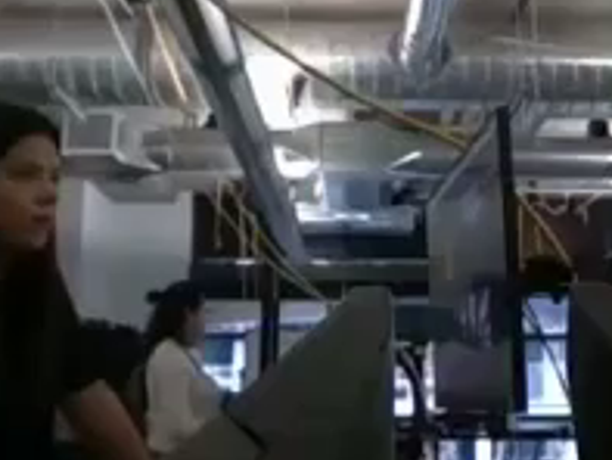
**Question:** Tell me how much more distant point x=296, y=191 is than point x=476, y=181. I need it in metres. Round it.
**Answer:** 4.0 m.

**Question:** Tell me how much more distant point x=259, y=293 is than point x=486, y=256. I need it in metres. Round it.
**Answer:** 3.9 m.

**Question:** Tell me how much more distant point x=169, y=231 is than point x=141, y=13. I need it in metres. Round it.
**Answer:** 1.3 m.

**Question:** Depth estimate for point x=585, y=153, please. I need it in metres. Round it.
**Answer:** 5.0 m.

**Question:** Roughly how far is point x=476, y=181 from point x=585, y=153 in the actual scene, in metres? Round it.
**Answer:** 3.9 m.

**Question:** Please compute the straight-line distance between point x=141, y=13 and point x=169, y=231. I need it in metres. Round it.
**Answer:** 1.6 m.

